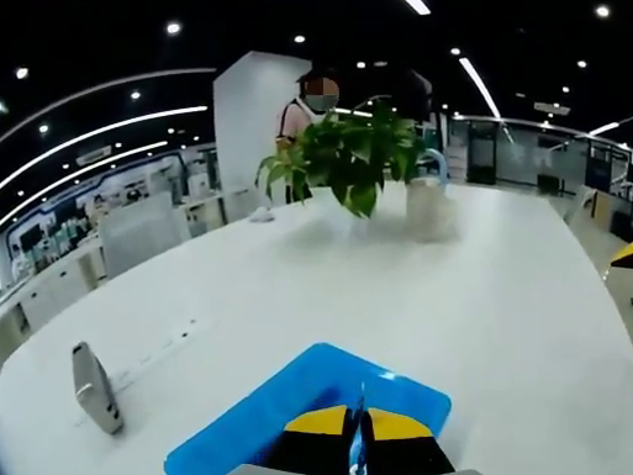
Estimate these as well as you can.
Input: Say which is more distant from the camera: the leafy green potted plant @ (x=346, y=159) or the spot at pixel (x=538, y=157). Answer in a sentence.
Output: Given the leafy green potted plant @ (x=346, y=159) and the spot at pixel (x=538, y=157), the farther one from the lens is the spot at pixel (x=538, y=157).
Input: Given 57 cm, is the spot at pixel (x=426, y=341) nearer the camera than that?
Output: yep
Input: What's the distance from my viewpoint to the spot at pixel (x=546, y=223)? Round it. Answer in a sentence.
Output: Relative to the camera, the spot at pixel (x=546, y=223) sits at a depth of 60 cm.
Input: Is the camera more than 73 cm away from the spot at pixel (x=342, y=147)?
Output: nope
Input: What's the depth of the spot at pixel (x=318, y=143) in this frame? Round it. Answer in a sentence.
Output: The camera sees the spot at pixel (x=318, y=143) at a depth of 55 cm.
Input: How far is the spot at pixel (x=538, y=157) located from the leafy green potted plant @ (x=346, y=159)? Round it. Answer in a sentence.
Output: The straight-line distance between the spot at pixel (x=538, y=157) and the leafy green potted plant @ (x=346, y=159) is 571 cm.
